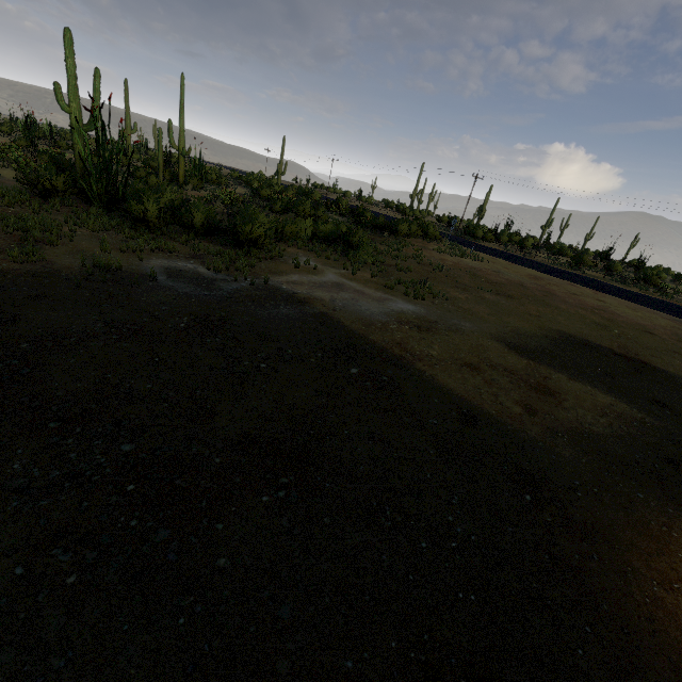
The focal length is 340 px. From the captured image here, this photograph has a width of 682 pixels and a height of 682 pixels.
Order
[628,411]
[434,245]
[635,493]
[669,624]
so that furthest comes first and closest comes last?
[434,245] → [628,411] → [635,493] → [669,624]

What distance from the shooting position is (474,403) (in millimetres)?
7551

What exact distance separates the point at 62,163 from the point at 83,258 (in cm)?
2388

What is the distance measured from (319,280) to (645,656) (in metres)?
13.1

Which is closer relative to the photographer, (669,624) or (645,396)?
(669,624)

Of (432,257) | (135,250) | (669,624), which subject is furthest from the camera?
(432,257)

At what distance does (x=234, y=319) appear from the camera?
9062 mm

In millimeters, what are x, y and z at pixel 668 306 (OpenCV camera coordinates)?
(24789, -2620, 25797)

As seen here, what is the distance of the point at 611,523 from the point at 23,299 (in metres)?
12.1

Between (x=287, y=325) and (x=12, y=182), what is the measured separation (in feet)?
76.3

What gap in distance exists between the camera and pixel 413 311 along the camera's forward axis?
1284 cm

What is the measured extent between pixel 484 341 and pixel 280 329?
6632 millimetres

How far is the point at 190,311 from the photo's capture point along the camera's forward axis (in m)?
8.82

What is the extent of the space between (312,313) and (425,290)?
7.27 m

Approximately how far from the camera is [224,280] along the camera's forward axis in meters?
11.9

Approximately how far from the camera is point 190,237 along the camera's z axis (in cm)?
1617

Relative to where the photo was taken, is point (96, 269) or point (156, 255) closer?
point (96, 269)

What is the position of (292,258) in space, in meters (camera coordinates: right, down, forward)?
(-2.33, -3.97, 16.39)

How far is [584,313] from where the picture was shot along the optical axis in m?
18.2

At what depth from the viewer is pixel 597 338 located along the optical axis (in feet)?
47.3

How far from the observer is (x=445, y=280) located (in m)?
19.4

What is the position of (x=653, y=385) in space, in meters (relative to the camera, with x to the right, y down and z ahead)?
(9.82, 1.39, 10.70)

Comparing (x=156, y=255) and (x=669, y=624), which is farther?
(x=156, y=255)
